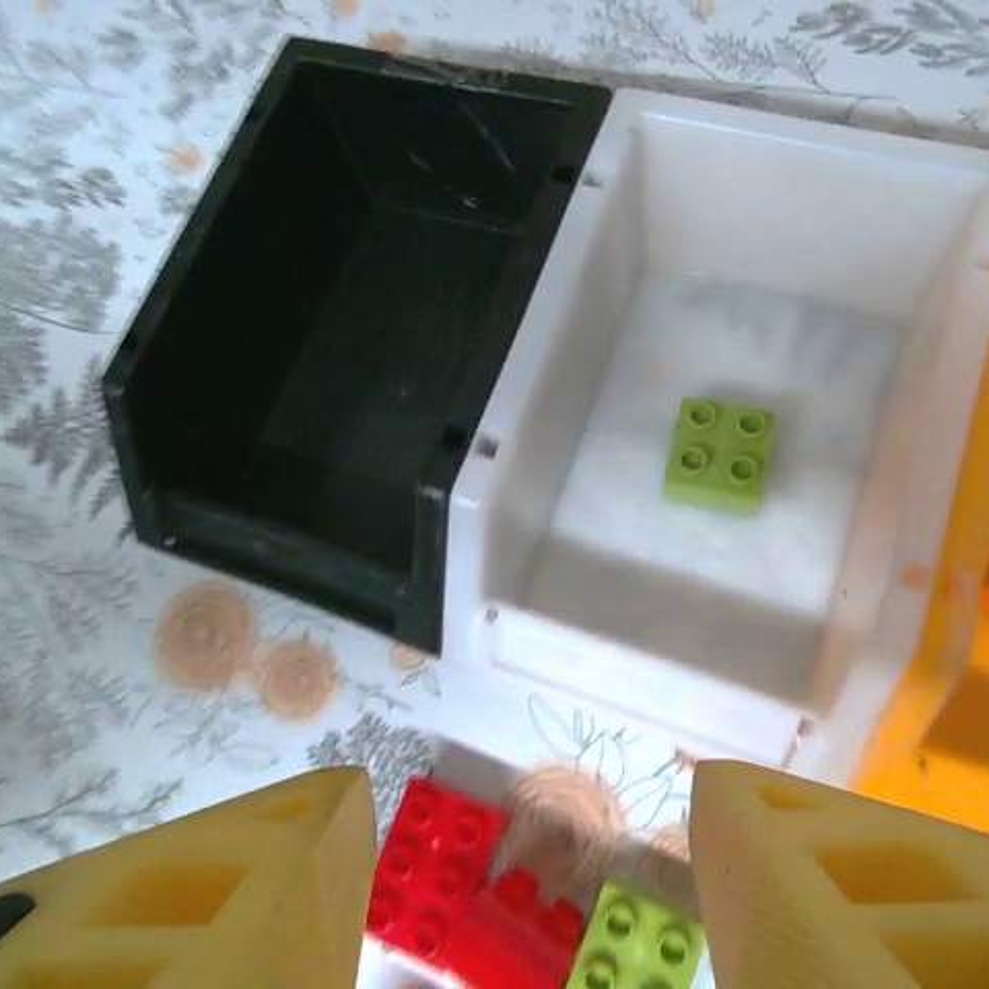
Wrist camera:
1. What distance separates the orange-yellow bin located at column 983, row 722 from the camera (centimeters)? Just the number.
24
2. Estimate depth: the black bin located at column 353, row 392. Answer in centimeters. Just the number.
32
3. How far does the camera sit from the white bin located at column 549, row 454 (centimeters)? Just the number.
26
